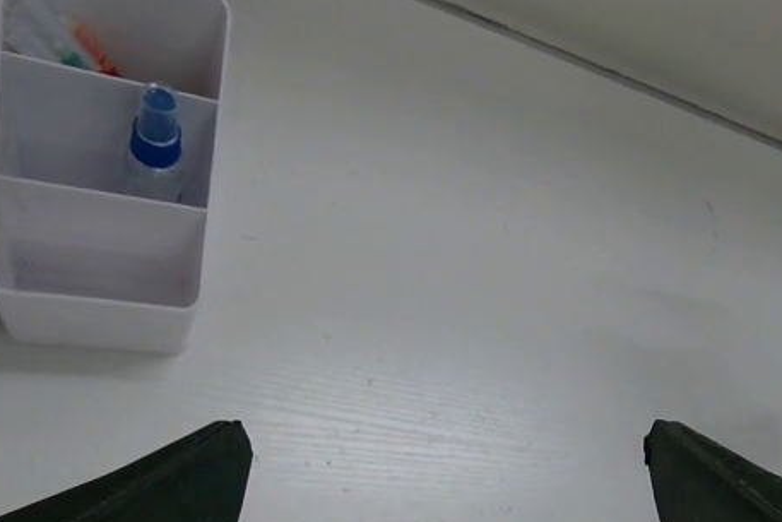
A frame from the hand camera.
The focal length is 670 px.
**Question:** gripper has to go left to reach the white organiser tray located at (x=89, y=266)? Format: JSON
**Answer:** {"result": true}

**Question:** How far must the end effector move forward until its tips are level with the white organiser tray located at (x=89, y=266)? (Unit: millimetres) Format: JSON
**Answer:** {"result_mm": 191}

